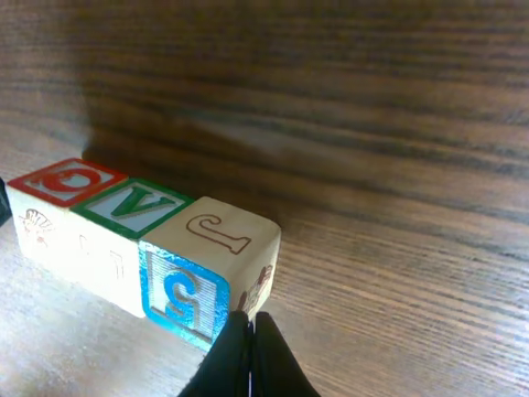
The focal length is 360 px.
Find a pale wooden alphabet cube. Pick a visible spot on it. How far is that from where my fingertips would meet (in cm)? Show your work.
Where the fingertips would meet: pixel (247, 328), depth: about 9.5 cm
Pale wooden alphabet cube: pixel (208, 254), depth: about 9.5 cm
Ahead = object depth - fingertip depth = 9.5 - 9.5 = 0.0 cm
Right of the fingertips: about -1.0 cm
Down from the fingertips: about -2.0 cm
Straight-line distance = sqrt(ahead^2 + right^2 + down^2) = sqrt(0.0^2 + (-1.0)^2 + (-2.0)^2) = 2.2 cm
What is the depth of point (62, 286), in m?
0.200
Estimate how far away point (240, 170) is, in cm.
10.9
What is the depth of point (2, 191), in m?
0.125
